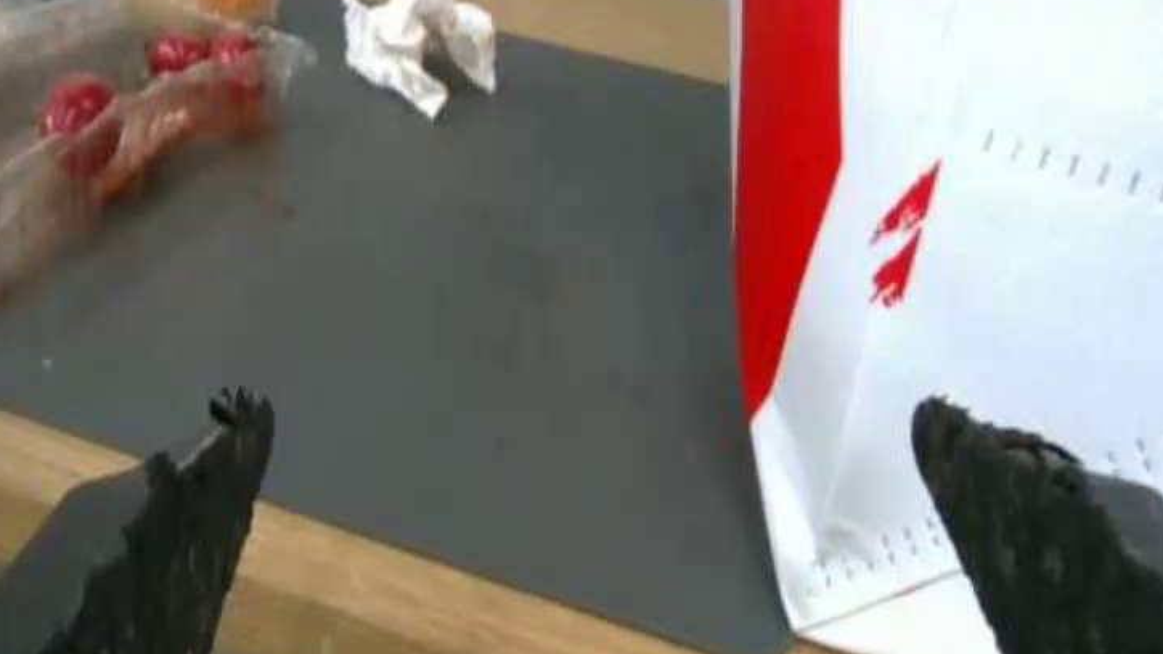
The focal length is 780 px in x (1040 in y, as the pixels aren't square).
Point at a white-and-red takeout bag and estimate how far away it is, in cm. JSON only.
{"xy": [1020, 60], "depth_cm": 14.6}
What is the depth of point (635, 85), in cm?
49.3
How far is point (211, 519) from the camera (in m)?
0.105
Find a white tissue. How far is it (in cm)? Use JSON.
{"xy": [420, 20], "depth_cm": 40.1}
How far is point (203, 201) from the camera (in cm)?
31.4
